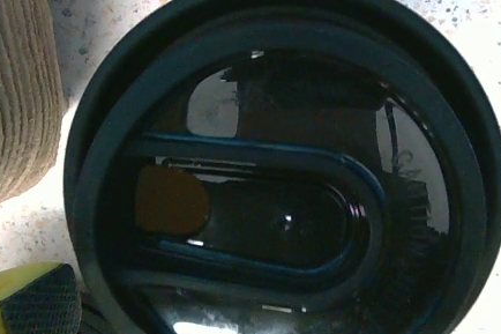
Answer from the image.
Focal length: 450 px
Q1. How far does the black lid at column 288, row 182 lie from the point of view of this shot?
A1. approximately 8.9 centimeters

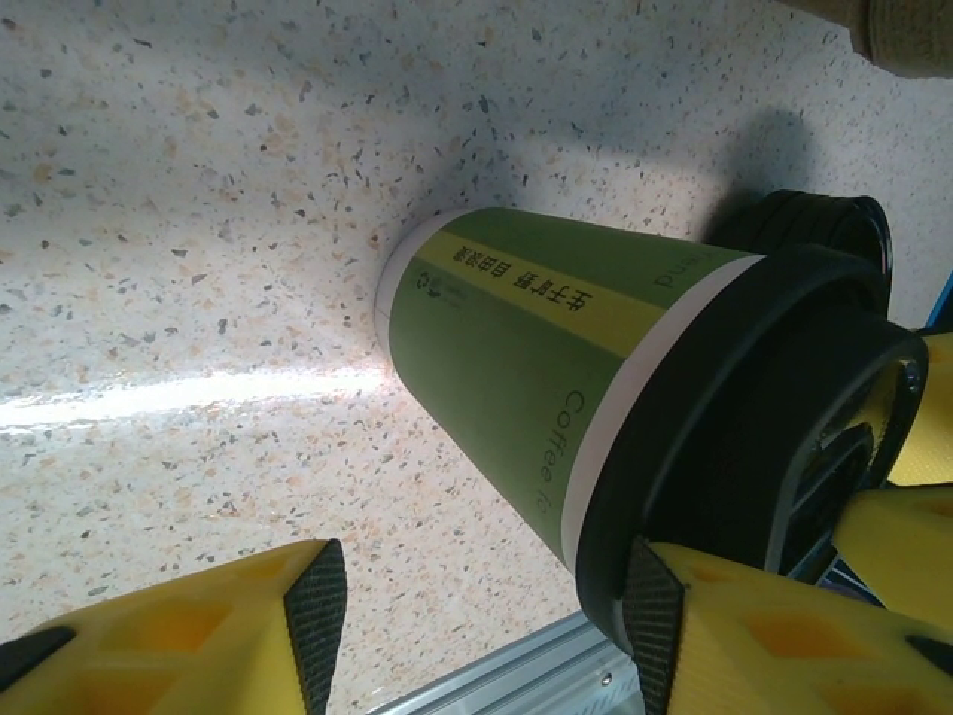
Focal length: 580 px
Q2. How far does the black lid at column 743, row 431 lie from the point of view of this shot?
A2. approximately 8.9 centimeters

